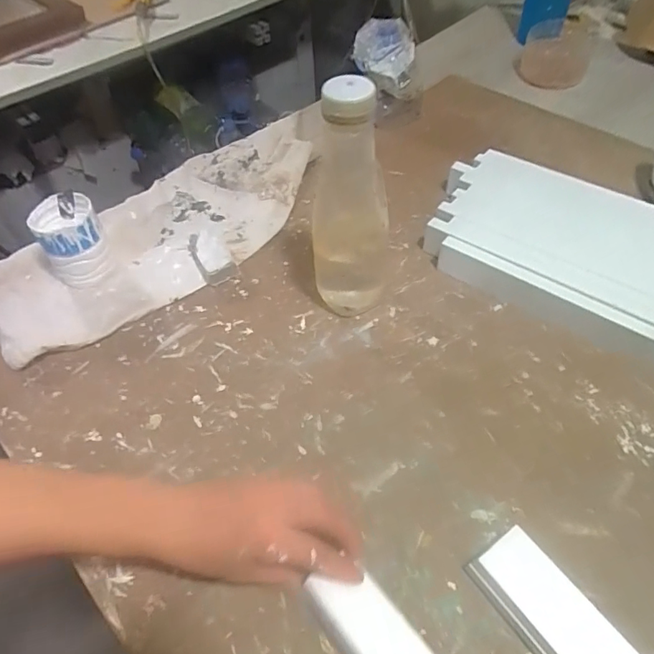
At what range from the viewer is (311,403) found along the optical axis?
1.471ft

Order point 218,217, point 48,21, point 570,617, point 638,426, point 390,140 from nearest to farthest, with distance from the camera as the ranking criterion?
point 570,617
point 638,426
point 218,217
point 390,140
point 48,21

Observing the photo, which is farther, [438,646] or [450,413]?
[450,413]

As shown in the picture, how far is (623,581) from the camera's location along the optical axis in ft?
1.16

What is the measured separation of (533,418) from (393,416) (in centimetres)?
12.5

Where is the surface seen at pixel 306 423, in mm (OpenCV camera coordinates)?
(-18, 87, 435)

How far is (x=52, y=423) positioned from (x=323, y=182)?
333 millimetres

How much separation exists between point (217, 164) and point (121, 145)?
0.96m

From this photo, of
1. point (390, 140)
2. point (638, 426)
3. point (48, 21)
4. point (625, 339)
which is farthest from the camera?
point (48, 21)

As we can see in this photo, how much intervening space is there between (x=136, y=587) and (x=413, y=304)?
0.36 meters

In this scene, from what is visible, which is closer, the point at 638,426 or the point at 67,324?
the point at 638,426

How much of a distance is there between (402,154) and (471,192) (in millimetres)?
163

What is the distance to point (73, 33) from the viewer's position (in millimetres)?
1087

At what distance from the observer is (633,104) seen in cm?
75.9

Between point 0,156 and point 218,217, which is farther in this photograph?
point 0,156

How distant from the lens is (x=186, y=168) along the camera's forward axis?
0.69 meters

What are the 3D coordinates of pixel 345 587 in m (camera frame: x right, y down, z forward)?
(0.012, 0.176, 0.325)

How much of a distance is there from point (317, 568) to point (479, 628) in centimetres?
12.3

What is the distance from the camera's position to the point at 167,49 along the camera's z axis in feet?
3.99

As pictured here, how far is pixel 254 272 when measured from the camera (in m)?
0.56

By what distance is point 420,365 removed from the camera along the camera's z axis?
0.47m

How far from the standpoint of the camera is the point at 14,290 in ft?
1.80

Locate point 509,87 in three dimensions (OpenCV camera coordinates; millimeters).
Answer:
(303, -399, 799)
